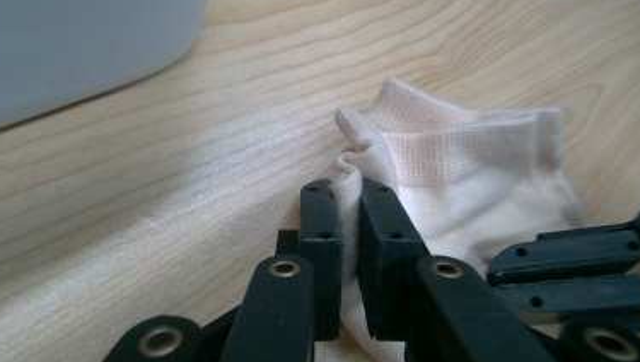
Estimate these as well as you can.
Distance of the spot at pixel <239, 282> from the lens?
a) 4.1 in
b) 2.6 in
a
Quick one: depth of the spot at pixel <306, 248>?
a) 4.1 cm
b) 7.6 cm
b
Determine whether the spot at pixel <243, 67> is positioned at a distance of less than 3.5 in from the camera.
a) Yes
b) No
b
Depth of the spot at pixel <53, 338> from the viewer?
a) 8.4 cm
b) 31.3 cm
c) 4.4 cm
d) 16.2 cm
a
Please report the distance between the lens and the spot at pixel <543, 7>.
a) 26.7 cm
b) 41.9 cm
a
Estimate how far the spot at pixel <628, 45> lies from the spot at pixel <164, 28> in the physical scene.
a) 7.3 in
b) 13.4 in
b
